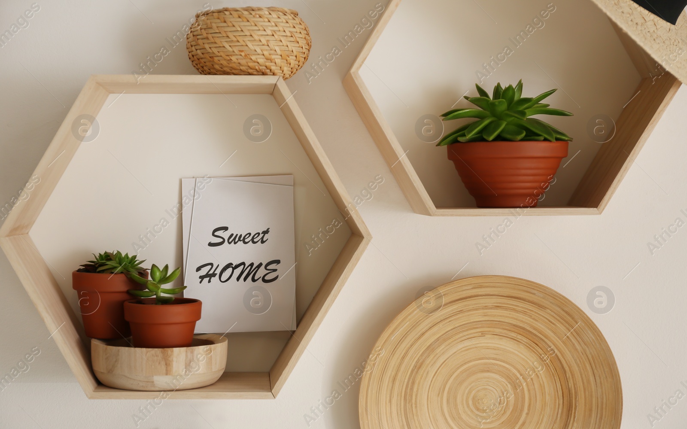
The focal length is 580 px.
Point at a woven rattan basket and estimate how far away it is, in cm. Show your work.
Pixel: (248, 42)
Endpoints: (186, 42), (311, 42)
Span in the image = 311 - 186 = 125 px
Actual span: about 12.9 cm
Depth = focal length * actual span / span in the image = 580 * 12.9 / 125 = 59.9 cm
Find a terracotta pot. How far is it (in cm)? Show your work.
Pixel: (508, 170)
Endpoints: (458, 172), (557, 169)
Span in the image = sqrt((557 - 458)^2 + (172 - 169)^2) = 99 px
Actual span: about 10.8 cm
Depth = focal length * actual span / span in the image = 580 * 10.8 / 99 = 63.3 cm
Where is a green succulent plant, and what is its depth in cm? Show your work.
Pixel: (504, 117)
Endpoints: (444, 119), (572, 115)
Span in the image = sqrt((572 - 444)^2 + (119 - 115)^2) = 128 px
Actual span: about 14.2 cm
Depth = focal length * actual span / span in the image = 580 * 14.2 / 128 = 64.3 cm
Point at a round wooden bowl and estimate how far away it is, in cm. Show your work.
Pixel: (159, 363)
Endpoints: (93, 366), (225, 362)
Span in the image = sqrt((225 - 93)^2 + (366 - 362)^2) = 132 px
Actual span: about 13.5 cm
Depth = focal length * actual span / span in the image = 580 * 13.5 / 132 = 59.3 cm
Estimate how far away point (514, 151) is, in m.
0.621
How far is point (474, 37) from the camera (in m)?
0.721
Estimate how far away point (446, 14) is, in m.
0.718
